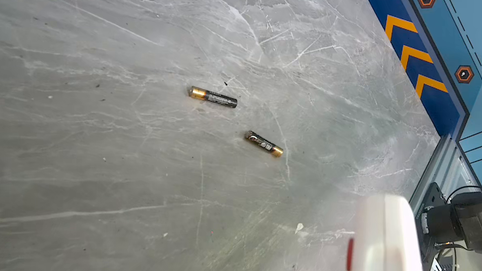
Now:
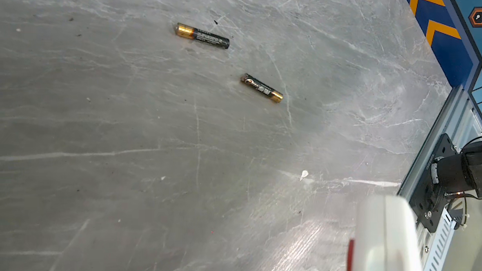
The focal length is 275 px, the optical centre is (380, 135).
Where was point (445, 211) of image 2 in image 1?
[435, 261]
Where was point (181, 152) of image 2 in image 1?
[184, 208]
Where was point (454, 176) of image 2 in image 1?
[444, 226]
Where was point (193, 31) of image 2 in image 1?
[205, 93]
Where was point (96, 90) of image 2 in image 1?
[112, 150]
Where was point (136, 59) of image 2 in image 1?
[151, 120]
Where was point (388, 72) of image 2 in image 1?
[380, 124]
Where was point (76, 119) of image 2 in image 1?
[91, 178]
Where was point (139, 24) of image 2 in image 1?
[157, 88]
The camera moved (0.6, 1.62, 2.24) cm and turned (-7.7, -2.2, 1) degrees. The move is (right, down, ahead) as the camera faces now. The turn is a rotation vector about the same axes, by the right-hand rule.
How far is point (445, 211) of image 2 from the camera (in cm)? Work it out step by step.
Same point in image 1: (435, 261)
Lens distortion: small, but non-square pixels can throw off triangulation
Depth by eye ≈ 50.9 cm
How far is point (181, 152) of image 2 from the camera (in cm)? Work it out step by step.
Same point in image 1: (184, 208)
Lens distortion: small
Without the rotation = (184, 208) rotated by (7.7, 2.2, -1) degrees = (205, 171)
Shift in x = 205 − 181 = 24 px
Pixels from centre = 205 − 380 = -175 px
Depth = (focal length × move right − pixels from centre × move ahead) / shift = (275 × 0.6 − (-175) × 2.24) / 24 = (165 − (-392)) / 24 = 557 / 24 = 23.2 cm
